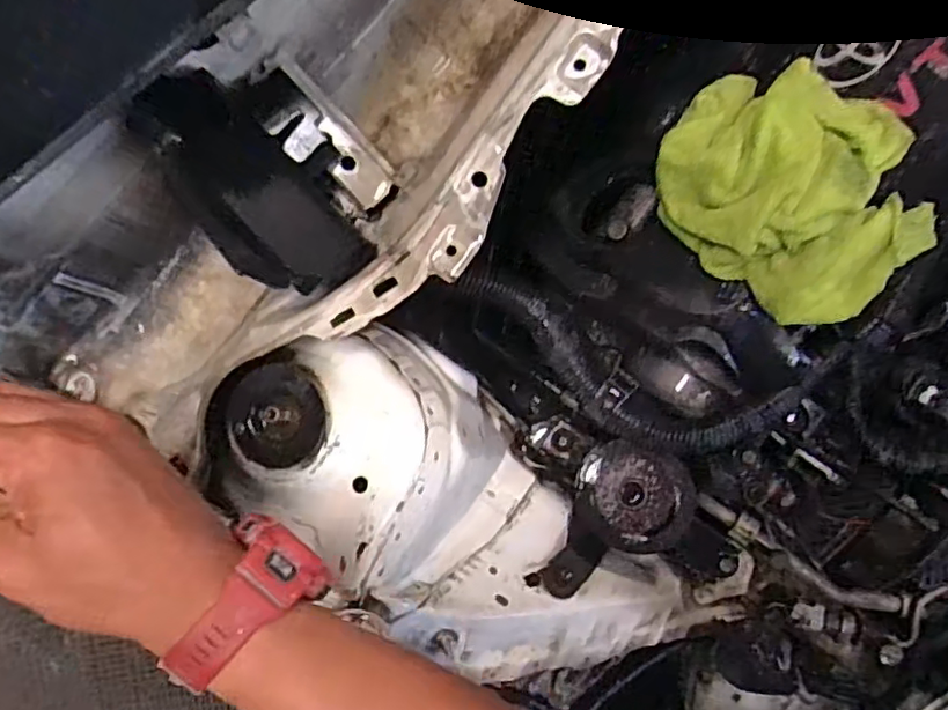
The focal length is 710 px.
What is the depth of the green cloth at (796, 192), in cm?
44.5
